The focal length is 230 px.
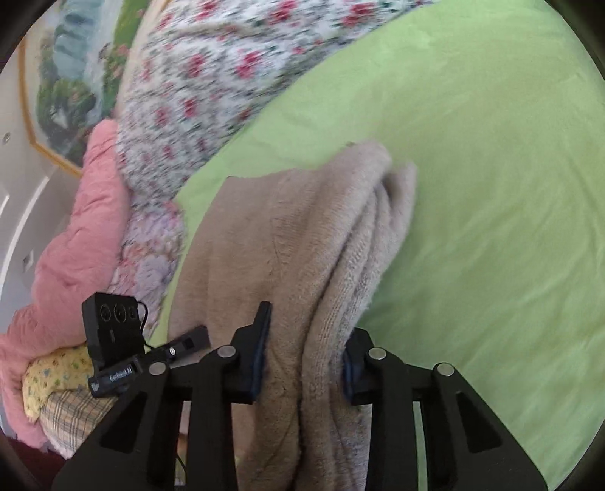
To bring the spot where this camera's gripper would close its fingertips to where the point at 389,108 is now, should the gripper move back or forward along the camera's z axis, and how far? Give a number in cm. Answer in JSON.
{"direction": "forward", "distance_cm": 8.1}

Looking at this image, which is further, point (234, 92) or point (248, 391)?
point (234, 92)

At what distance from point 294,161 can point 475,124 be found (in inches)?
9.72

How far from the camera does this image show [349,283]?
0.303 feet

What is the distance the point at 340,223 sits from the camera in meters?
0.10

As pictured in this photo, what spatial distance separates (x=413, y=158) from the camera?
0.17 metres

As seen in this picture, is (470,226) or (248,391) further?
(470,226)

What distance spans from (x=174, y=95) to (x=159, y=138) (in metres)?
0.15

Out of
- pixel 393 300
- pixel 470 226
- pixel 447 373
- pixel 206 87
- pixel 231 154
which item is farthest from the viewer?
pixel 231 154

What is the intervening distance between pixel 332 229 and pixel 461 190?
0.336 ft

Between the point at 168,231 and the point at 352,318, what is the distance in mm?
715

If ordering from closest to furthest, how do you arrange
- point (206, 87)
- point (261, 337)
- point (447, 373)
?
point (447, 373)
point (261, 337)
point (206, 87)

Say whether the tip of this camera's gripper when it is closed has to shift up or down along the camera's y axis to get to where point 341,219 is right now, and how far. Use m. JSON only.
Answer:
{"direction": "up", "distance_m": 0.050}

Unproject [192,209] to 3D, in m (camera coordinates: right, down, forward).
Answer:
(-0.289, -0.109, 0.572)

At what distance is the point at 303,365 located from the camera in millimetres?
84

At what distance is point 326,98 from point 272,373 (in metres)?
0.33

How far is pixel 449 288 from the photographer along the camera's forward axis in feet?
0.38

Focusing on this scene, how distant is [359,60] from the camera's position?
8.90 inches

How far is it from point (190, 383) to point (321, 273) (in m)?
0.07

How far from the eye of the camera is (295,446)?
0.235 feet

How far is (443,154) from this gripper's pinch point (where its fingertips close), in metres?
0.16

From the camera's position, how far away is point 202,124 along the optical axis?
40.0 centimetres

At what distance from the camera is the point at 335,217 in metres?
0.10

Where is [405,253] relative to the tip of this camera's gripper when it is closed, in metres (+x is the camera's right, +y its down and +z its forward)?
(0.072, -0.034, 0.023)

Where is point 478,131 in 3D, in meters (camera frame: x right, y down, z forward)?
(0.135, -0.090, 0.120)

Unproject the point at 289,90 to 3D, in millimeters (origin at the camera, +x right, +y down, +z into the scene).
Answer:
(-18, -251, 306)

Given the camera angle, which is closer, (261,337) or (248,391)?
(248,391)
